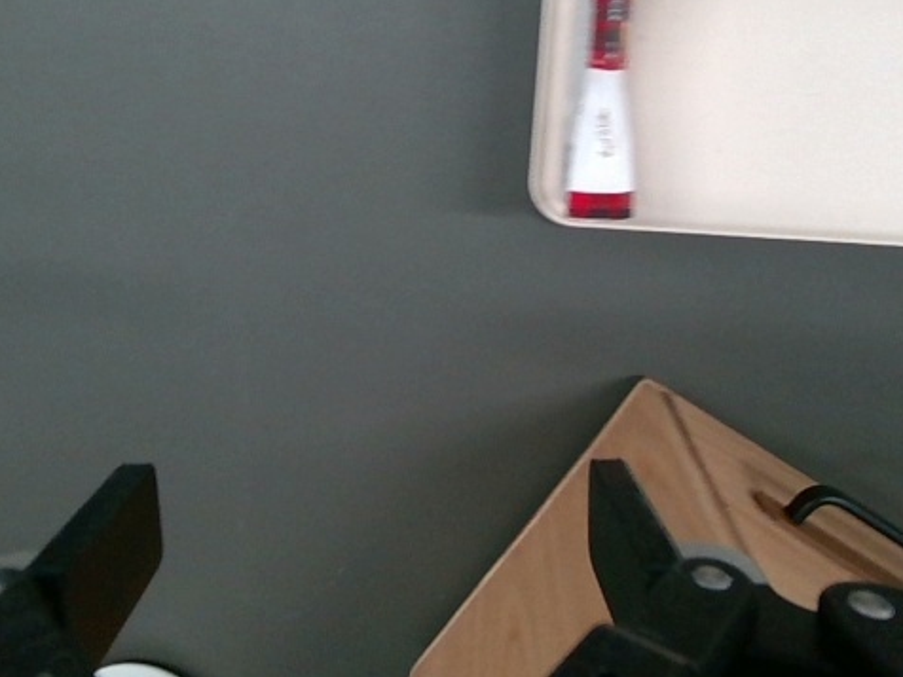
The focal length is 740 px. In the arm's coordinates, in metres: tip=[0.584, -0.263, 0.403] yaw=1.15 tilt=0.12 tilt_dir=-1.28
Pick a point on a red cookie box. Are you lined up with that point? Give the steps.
Red cookie box: pixel (611, 25)
Spot straight below the gripper: (450, 175)
Gap right in the image: about 0.096 m
Gap up in the image: about 0.103 m
Image right, in the arm's axes = (cos(yaw), sin(yaw)) = (cos(1.15), sin(1.15)) = (0.408, 0.913)
Image up, in the arm's axes = (-sin(yaw), cos(yaw)) = (-0.913, 0.408)
Move = gap right * image right + gap up * image up = 0.096 * (0.408, 0.913) + 0.103 * (-0.913, 0.408) = (-0.055, 0.130) m
New position = tip + move = (0.584, -0.263) + (-0.055, 0.130) = (0.529, -0.133) m
Length of the move = sqrt((-0.055)^2 + 0.130^2) = 0.141 m
Lined up (within 0.02 m)? 0.141 >= 0.02, so no
